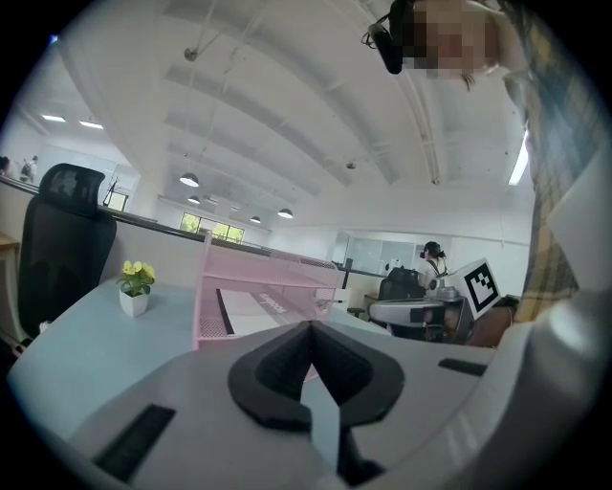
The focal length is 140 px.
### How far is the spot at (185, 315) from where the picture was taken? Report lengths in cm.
Depth: 36 cm.

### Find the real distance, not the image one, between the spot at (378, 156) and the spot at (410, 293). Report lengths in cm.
Around 290 cm, point to point.

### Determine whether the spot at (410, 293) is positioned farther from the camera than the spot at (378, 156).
No

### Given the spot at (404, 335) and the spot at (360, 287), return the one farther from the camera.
The more distant is the spot at (360, 287).

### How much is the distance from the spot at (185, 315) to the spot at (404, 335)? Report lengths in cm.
About 58 cm.

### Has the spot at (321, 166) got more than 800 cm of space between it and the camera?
No

